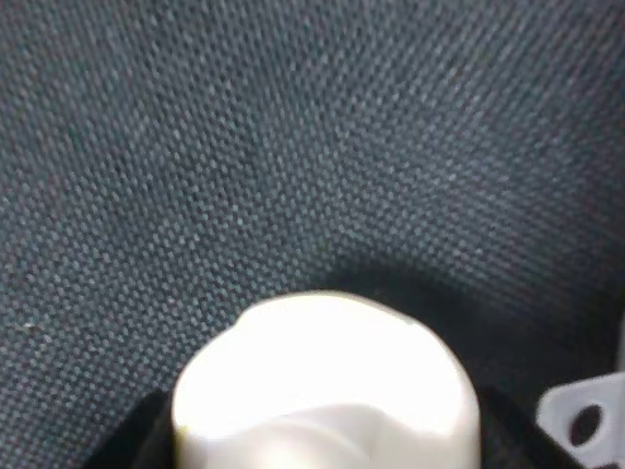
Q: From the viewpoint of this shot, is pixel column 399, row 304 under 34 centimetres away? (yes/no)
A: Yes.
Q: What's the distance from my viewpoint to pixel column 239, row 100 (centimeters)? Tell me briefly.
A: Around 13 centimetres.
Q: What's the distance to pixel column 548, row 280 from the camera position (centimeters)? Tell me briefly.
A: 14 centimetres.
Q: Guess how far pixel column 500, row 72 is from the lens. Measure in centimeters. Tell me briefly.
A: The depth is 13 centimetres.
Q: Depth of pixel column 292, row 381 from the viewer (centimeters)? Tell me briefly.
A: 10 centimetres.
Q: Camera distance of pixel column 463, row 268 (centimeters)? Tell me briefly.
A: I'd estimate 14 centimetres.
